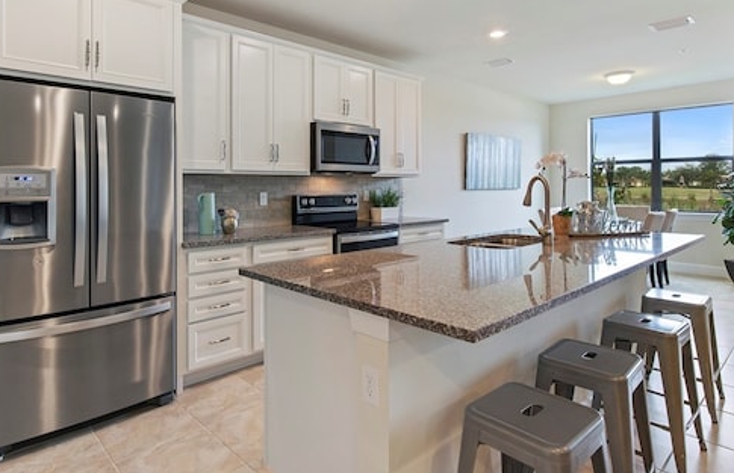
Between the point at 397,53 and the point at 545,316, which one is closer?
the point at 545,316

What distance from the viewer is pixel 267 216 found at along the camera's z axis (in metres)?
3.91

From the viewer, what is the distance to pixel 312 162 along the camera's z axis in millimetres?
3806

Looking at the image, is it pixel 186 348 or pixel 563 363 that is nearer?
pixel 563 363

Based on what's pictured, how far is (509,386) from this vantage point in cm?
155

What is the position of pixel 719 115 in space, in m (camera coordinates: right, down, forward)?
(4.79, -1.67, 6.39)

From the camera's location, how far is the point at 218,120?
319cm

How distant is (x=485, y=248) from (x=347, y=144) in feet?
6.42

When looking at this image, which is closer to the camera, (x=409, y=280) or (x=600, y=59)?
(x=409, y=280)

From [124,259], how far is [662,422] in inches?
120

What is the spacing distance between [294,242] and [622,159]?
6073 millimetres

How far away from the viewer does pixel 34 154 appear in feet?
6.78

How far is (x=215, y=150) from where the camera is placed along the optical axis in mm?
3193

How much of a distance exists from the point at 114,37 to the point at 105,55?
12cm

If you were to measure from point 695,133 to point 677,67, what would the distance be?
159 cm

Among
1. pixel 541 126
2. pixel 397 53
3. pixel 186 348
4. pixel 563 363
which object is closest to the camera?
pixel 563 363

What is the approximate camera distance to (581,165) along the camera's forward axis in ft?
24.7

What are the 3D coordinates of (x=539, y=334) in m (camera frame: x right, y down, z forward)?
(0.78, 0.44, 2.14)

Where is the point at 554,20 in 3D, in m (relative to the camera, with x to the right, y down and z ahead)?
(1.55, -1.81, 3.79)

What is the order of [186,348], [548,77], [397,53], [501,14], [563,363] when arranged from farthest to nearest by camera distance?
1. [548,77]
2. [397,53]
3. [501,14]
4. [186,348]
5. [563,363]

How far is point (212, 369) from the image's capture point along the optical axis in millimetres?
3064

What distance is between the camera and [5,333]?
2053mm

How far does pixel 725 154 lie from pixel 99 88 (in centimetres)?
748
